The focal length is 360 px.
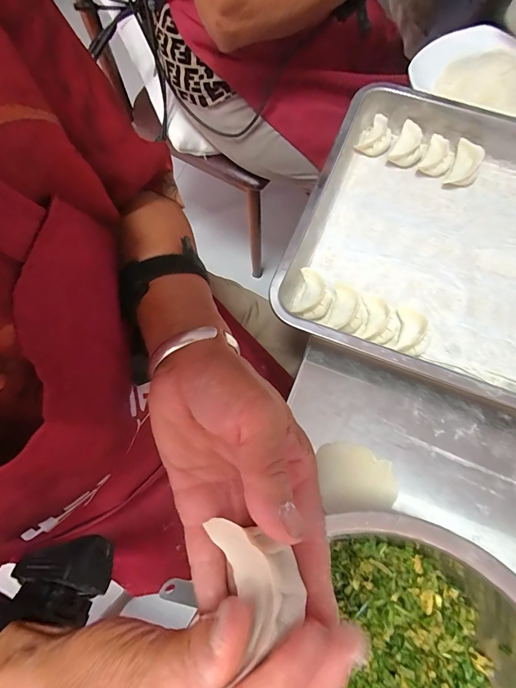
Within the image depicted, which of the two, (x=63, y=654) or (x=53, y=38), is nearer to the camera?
(x=63, y=654)

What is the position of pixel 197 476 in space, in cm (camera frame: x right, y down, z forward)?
(-3.2, 7.1, 19.1)

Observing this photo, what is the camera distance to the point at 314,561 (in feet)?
0.529

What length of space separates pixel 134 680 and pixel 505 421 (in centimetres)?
38.1

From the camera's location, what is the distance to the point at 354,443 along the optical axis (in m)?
0.356

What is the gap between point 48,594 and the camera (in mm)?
216

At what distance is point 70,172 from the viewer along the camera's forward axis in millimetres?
186

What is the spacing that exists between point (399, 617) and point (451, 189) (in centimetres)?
46.6

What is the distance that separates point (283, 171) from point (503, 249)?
1.249 ft

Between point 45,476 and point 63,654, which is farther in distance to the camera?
point 45,476

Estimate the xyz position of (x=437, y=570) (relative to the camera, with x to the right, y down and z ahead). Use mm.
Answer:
(147, 185, 291)

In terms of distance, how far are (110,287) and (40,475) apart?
120 mm

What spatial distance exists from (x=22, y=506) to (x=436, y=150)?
0.555 metres

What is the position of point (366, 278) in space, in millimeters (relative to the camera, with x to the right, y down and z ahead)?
(126, -76, 412)

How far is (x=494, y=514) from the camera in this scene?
341 mm

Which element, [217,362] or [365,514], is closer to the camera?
[217,362]

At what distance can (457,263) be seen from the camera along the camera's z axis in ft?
1.374

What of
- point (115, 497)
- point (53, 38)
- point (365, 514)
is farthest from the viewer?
point (115, 497)

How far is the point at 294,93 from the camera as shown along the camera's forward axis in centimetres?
56.4

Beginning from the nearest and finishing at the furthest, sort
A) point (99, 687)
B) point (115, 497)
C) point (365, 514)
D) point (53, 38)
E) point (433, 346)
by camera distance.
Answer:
point (99, 687) < point (53, 38) < point (365, 514) < point (115, 497) < point (433, 346)

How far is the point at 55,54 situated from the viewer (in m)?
0.184

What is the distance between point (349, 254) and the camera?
0.421 meters

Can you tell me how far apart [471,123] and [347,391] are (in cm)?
40.1
